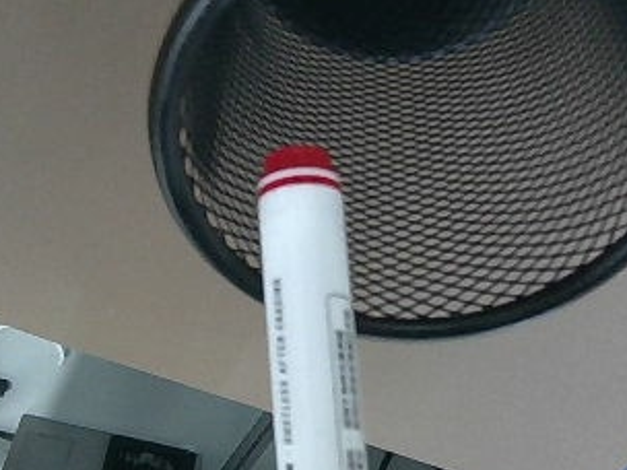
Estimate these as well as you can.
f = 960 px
**Question:** Give me the range from the camera to the spot at pixel (526, 301). Measure in centimeters.
**Answer:** Approximately 18.9 centimeters.

**Question:** please estimate depth for the spot at pixel (287, 102)
Measure in centimeters.
**Answer:** Approximately 23.0 centimeters.

**Question:** Does the camera see the spot at pixel (64, 458) from a shorter distance than the spot at pixel (446, 217)?
**Answer:** No.

**Question:** Which lies at the greater depth: the spot at pixel (300, 7) or the spot at pixel (71, 407)?
**Answer:** The spot at pixel (71, 407).

**Question:** Looking at this photo, what's the depth of the spot at pixel (485, 448) in centimeters?
**Answer:** Approximately 37.3 centimeters.

**Question:** Kindly provide the distance between the spot at pixel (71, 407) and the spot at pixel (300, 7). Measure in centimeters.
**Answer:** Approximately 136.5 centimeters.

**Question:** Determine the distance from the spot at pixel (485, 448) to the spot at pixel (526, 301). Measure in centimeters.
**Answer:** Approximately 19.9 centimeters.

